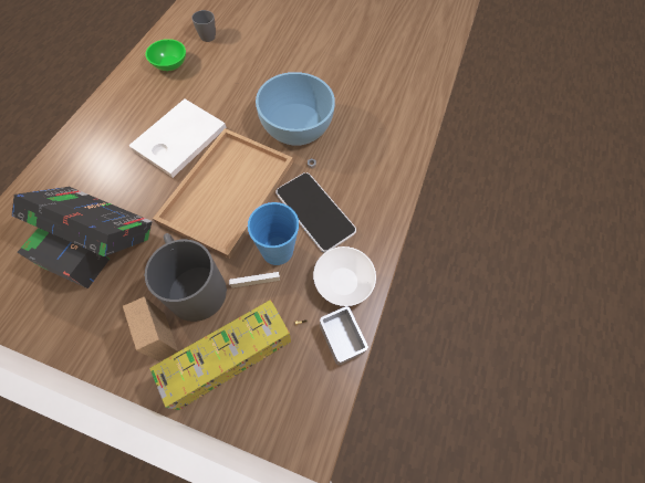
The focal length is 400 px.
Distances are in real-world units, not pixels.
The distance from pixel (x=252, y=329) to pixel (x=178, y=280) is 172 millimeters.
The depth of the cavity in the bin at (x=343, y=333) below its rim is 30 millimeters.
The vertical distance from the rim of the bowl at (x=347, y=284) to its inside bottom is 29 millimeters.
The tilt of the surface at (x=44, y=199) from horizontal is 47 degrees.
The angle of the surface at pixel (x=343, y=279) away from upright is 90 degrees.
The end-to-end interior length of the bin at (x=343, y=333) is 63 millimeters.
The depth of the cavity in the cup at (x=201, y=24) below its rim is 47 millimeters.
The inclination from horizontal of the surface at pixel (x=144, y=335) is 0 degrees.
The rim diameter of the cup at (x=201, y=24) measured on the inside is 45 millimeters.
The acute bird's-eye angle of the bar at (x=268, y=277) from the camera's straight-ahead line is 76 degrees.
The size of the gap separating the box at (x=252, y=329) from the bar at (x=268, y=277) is 49 millimeters.
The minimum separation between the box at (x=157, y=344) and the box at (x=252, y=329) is 19 millimeters.
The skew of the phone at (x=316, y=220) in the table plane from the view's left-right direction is 53 degrees.
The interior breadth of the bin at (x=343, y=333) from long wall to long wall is 42 millimeters.
